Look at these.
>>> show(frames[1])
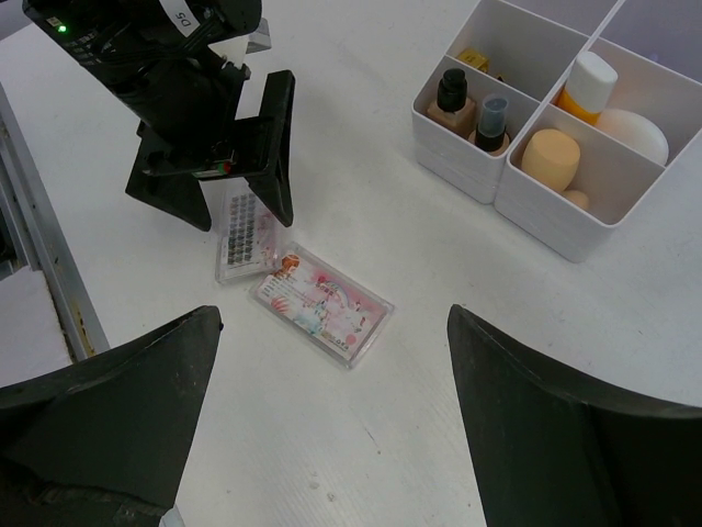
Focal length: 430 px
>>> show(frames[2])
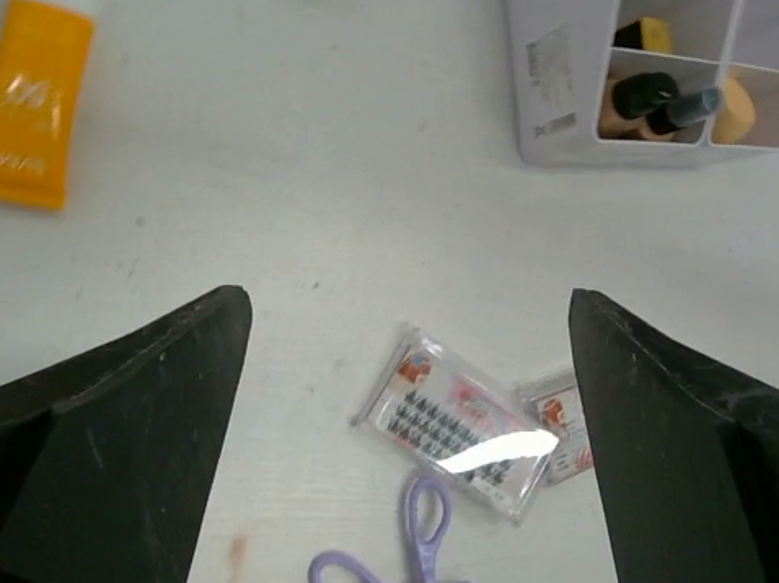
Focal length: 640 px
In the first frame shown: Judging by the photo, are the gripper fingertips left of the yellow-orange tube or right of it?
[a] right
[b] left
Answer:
[b]
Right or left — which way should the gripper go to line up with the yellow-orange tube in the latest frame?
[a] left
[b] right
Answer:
[a]
